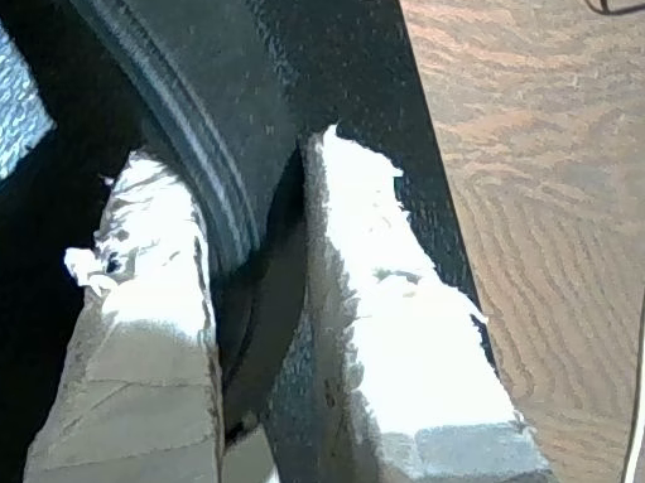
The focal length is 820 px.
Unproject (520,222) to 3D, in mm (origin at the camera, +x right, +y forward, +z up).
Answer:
(131, 586, 14)

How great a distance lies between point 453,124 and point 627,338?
0.870ft

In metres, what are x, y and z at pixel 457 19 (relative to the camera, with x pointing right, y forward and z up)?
(0.080, 0.515, 0.137)

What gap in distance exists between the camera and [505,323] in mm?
594

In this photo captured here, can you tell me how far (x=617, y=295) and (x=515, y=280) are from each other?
0.119 metres

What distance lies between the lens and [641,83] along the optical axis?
2.090ft

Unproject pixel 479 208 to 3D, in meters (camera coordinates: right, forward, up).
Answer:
(0.099, 0.558, 0.022)

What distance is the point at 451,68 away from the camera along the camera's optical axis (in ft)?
1.703

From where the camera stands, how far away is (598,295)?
65.3 cm

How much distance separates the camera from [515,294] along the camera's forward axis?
0.596 metres

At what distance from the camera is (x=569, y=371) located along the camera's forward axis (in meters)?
0.649

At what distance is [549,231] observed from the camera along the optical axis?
1.988 feet

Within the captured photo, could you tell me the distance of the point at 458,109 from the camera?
53.0 cm

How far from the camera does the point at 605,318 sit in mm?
663
